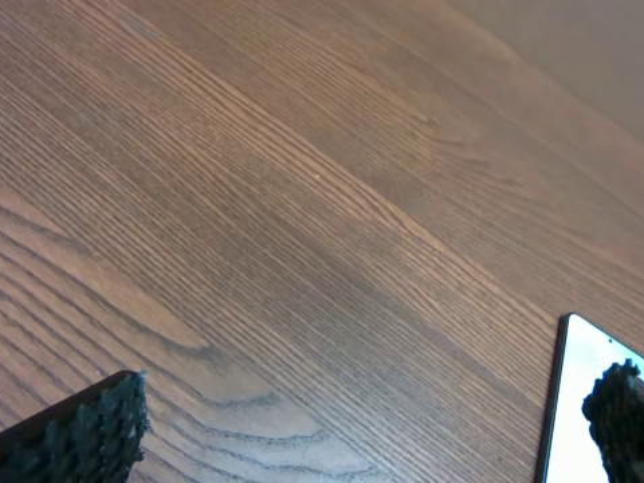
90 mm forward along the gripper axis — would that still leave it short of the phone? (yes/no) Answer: Yes
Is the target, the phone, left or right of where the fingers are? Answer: Right for the phone.
